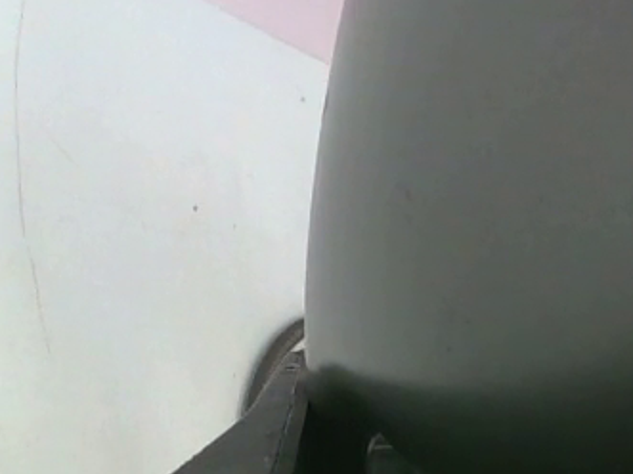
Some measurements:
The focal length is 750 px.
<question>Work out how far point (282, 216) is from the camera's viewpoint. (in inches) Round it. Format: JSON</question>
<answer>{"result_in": 24}</answer>
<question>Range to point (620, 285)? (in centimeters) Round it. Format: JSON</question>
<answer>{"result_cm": 6}</answer>
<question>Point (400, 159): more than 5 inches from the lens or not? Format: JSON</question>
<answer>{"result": false}</answer>
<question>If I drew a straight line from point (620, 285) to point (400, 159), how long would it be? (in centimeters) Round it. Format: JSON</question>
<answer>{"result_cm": 4}</answer>
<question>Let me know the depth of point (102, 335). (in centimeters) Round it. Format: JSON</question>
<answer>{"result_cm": 44}</answer>
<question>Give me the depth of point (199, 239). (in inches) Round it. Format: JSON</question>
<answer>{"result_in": 21}</answer>
